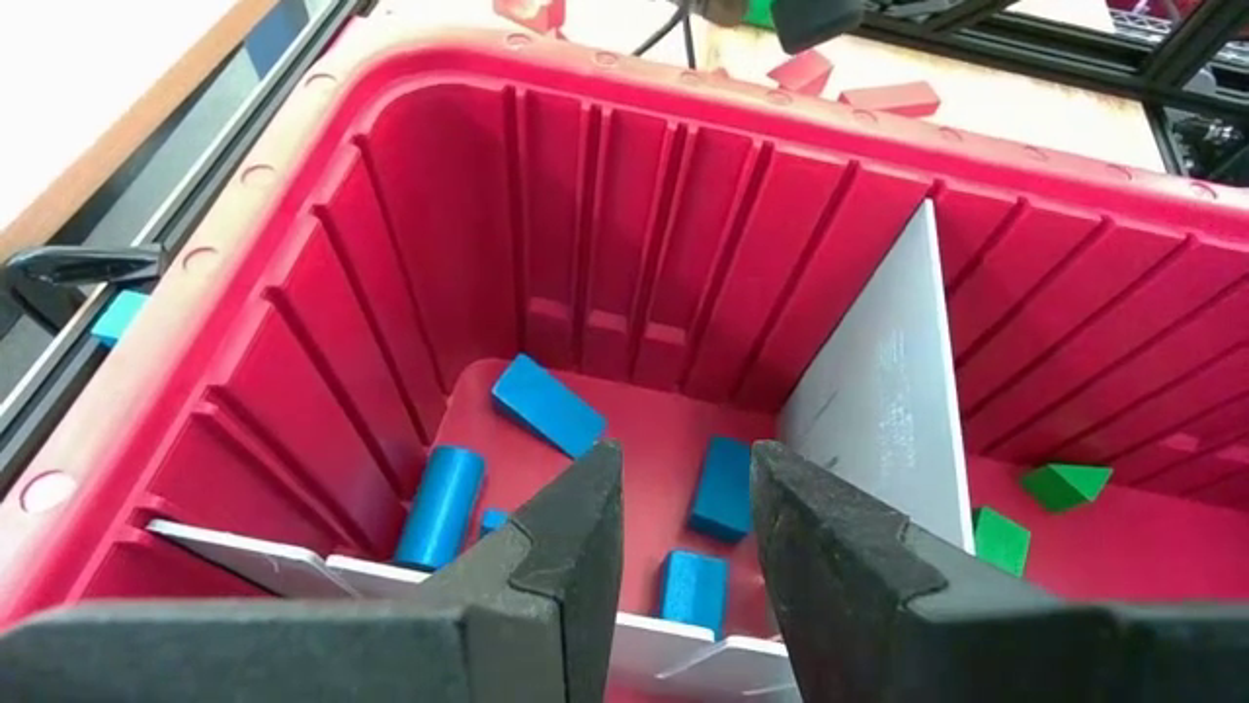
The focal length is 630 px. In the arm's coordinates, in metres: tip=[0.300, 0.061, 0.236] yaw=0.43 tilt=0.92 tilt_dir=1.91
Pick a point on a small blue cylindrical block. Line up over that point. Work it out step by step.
Small blue cylindrical block: pixel (449, 489)
Where the gripper would land: (596, 653)
Error right in the image ≈ -0.077 m
Error up in the image ≈ 0.069 m
Image right, in the arm's axes = (cos(yaw), sin(yaw)) = (cos(0.43), sin(0.43)) = (0.909, 0.417)
Image up, in the arm's axes = (-sin(yaw), cos(yaw)) = (-0.417, 0.909)
Move = error right × image right + error up × image up = -0.077 × (0.909, 0.417) + 0.069 × (-0.417, 0.909) = (-0.099, 0.031) m
Target = tip + move = (0.300, 0.061) + (-0.099, 0.031) = (0.201, 0.092) m
Length of the move = √((-0.099)² + 0.031²) = 0.104 m
Already lined up (within 0.02 m)? 0.104 ≥ 0.02, so no
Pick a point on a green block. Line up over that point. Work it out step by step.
Green block: pixel (1064, 487)
Where the gripper would land: (596, 653)
Error right in the image ≈ 0.261 m
Error up in the image ≈ 0.086 m
Image right, in the arm's axes = (cos(yaw), sin(yaw)) = (cos(0.43), sin(0.43)) = (0.909, 0.417)
Image up, in the arm's axes = (-sin(yaw), cos(yaw)) = (-0.417, 0.909)
Move = error right × image right + error up × image up = 0.261 × (0.909, 0.417) + 0.086 × (-0.417, 0.909) = (0.201, 0.187) m
Target = tip + move = (0.300, 0.061) + (0.201, 0.187) = (0.501, 0.248) m
Length of the move = √(0.201² + 0.187²) = 0.275 m
Already lined up (within 0.02 m)? 0.275 ≥ 0.02, so no
